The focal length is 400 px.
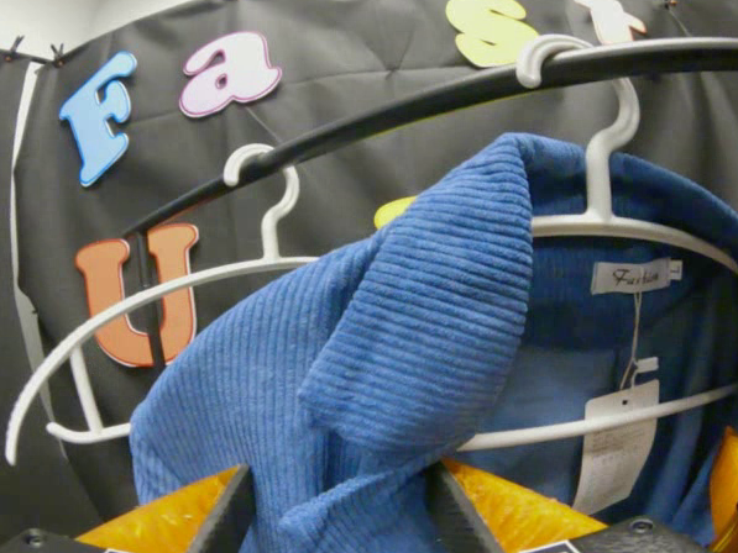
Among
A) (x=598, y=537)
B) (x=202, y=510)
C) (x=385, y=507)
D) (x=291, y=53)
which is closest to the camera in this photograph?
(x=598, y=537)

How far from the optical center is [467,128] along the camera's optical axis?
23.83 inches

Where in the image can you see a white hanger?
(610, 219)

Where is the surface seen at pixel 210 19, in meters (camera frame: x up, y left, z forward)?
(0.644, 0.319, 0.633)

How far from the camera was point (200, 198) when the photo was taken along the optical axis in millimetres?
291

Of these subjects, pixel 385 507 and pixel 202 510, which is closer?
pixel 202 510

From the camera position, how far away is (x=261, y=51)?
627mm

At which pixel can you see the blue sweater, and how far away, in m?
[397, 363], 0.102 m

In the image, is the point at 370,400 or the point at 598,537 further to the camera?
the point at 370,400

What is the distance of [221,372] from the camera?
0.120m

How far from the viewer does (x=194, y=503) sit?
0.090 m

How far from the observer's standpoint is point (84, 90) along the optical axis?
64.3 cm

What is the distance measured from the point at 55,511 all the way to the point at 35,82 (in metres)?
1.237

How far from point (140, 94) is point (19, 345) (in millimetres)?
665

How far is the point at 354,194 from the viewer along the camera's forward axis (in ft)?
2.040

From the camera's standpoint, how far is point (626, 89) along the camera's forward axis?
0.122m

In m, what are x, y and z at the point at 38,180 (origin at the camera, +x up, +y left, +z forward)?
(0.269, 0.746, 0.650)

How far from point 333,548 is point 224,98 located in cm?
76.5

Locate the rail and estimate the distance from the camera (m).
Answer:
[412, 108], 0.165 m

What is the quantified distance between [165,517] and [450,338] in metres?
0.096
